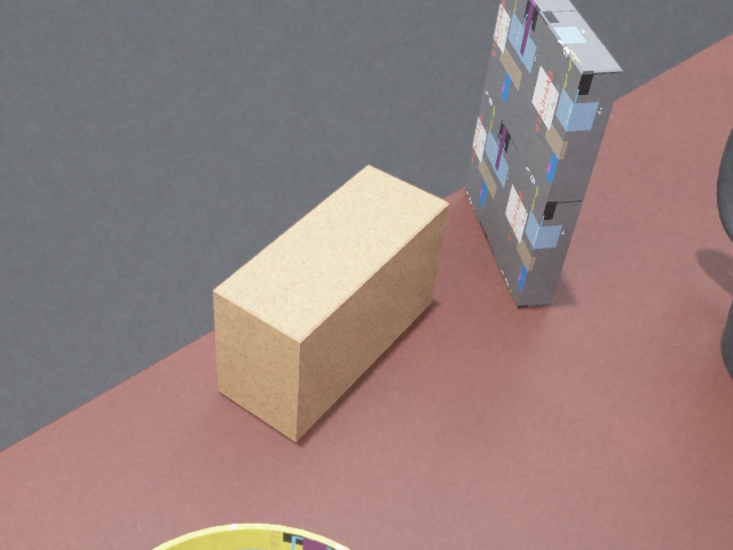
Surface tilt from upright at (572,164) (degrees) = 0
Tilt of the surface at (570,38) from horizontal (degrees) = 0
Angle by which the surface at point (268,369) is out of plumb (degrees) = 0
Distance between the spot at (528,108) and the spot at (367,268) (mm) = 102
